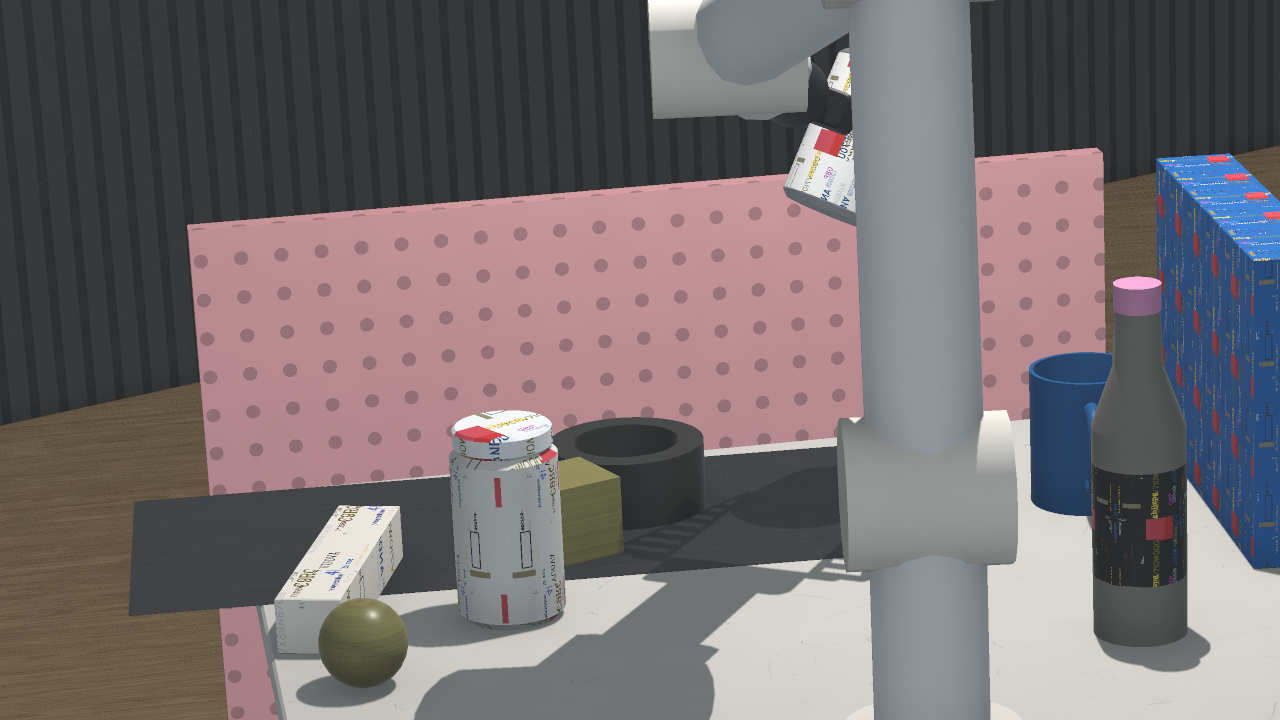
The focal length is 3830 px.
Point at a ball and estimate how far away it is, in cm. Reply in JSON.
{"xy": [363, 642], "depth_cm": 239.2}
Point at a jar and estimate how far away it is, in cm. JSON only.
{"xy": [507, 520], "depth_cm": 248.3}
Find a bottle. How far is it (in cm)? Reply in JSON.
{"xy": [1139, 483], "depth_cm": 239.7}
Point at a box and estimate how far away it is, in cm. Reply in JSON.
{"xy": [338, 572], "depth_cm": 251.9}
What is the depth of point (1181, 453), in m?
2.405
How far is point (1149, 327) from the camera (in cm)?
238.5
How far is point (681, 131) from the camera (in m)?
6.504
